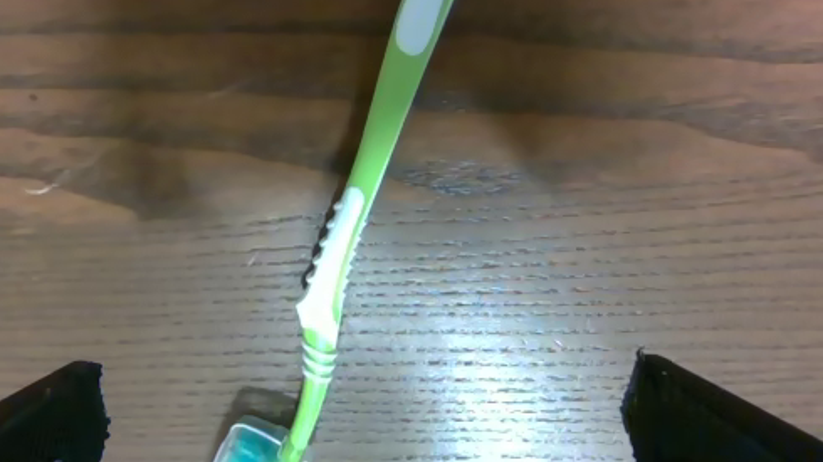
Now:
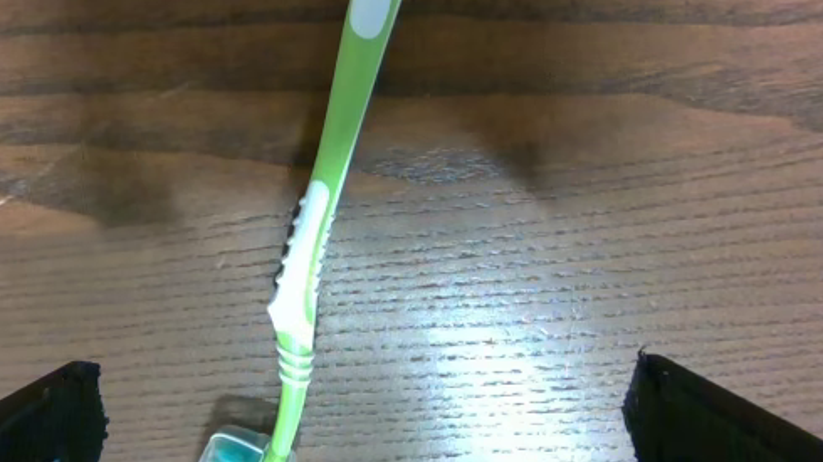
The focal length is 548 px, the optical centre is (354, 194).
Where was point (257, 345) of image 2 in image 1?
[281, 340]
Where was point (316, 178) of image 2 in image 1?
[352, 185]
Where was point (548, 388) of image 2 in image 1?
[558, 398]
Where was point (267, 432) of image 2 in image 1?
[285, 425]
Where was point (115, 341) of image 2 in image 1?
[144, 330]
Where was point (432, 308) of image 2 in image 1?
[452, 314]
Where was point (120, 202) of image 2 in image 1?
[159, 196]
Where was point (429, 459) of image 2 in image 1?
[439, 460]
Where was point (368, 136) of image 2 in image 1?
[403, 147]
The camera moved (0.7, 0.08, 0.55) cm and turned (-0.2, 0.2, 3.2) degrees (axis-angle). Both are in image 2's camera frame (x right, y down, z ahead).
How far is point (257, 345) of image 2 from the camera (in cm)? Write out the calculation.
Match in image 1: (281, 340)
Lens distortion: small
With the camera's turn undone = (281, 340) rotated by (0.2, -0.2, -3.2) degrees = (287, 342)
Disparity in x = 287 − 257 = 30 px
Pixels from centre = 287 − 354 = -67 px
Depth = (focal length × move right − pixels from centre × move ahead) / disparity = (548 × 0.7 − (-67) × 0.55) / 30 = (383.6 − (-36.85)) / 30 = 420.45 / 30 = 14.0 cm
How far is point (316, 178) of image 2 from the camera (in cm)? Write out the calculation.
Match in image 1: (352, 185)
Lens distortion: small
With the camera's turn undone = (352, 185) rotated by (0.2, -0.2, -3.2) degrees = (350, 183)
Disparity in x = 350 − 316 = 34 px
Pixels from centre = 350 − 354 = -4 px
Depth = (focal length × move right − pixels from centre × move ahead) / disparity = (548 × 0.7 − (-4) × 0.55) / 34 = (383.6 − (-2.2)) / 34 = 385.8 / 34 = 11.3 cm
